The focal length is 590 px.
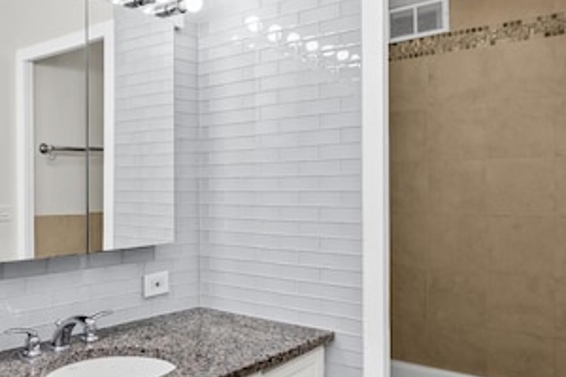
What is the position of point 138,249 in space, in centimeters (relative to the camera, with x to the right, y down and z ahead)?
(-53, 23, 211)

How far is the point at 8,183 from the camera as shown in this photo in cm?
160

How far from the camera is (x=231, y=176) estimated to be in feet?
7.56

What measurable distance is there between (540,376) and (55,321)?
8.12 ft

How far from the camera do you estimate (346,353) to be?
2.06m

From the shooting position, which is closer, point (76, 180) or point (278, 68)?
point (76, 180)

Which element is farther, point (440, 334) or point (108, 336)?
point (440, 334)

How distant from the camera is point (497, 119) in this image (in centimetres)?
336

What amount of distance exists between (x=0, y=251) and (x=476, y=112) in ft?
8.65

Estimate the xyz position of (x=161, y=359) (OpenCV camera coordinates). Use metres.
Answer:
(-0.36, 0.50, 1.70)

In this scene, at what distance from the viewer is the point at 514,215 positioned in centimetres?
333

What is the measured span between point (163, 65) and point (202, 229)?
26.3 inches

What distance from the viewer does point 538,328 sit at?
10.7 ft

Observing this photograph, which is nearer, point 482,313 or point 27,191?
point 27,191

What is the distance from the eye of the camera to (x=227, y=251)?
232 cm

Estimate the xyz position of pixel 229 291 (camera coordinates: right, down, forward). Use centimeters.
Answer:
(-22, 40, 232)

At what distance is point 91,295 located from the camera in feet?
6.28

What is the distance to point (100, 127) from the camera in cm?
193

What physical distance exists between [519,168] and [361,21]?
5.38 ft

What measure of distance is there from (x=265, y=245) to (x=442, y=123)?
66.5 inches

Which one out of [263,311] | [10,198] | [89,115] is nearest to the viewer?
[10,198]

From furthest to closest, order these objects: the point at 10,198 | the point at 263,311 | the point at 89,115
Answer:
the point at 263,311 → the point at 89,115 → the point at 10,198

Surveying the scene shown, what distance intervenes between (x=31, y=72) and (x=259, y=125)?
866mm
